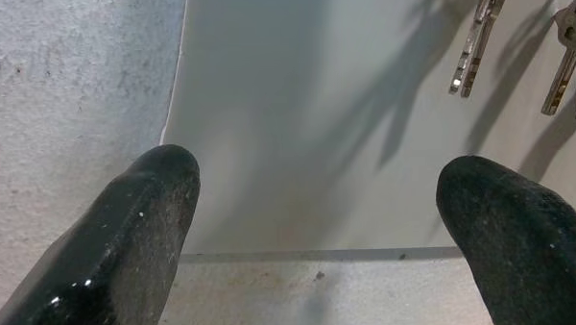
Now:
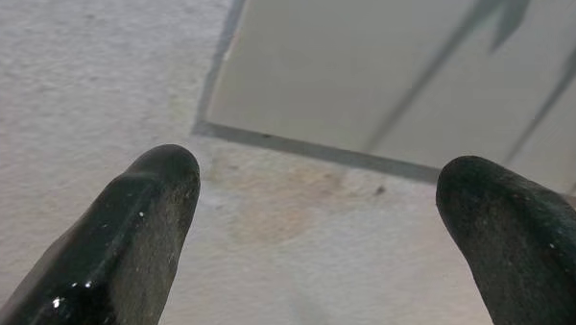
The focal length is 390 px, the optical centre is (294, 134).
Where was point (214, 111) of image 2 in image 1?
hidden
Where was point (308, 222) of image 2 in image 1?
[256, 316]
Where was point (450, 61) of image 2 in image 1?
[358, 163]
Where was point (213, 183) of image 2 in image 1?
hidden
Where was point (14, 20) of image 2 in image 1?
out of view
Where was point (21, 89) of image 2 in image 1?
out of view
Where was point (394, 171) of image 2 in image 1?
[328, 258]
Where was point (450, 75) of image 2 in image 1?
[361, 174]
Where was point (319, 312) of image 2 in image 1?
out of view
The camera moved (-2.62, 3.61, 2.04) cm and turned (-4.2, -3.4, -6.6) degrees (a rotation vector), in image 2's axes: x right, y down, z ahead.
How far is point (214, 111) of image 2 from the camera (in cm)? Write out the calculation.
Match in image 1: hidden, so can't triangulate
Depth ≈ 15.1 cm
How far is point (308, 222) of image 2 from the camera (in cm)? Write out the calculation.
Match in image 1: (256, 316)
Lens distortion: small
With the camera's turn undone = (256, 316) rotated by (4.2, 3.4, 6.6) degrees = (262, 277)
Disparity in y = 277 - 222 = 55 px
Pixels from centre = 277 - 134 = 143 px
Depth = (focal length × move down - pixels from centre × move ahead) / disparity = (390 × 3.61 - 143 × 2.04) / 55 = (1407.9 - 291.72) / 55 = 1116.18 / 55 = 20.3 cm
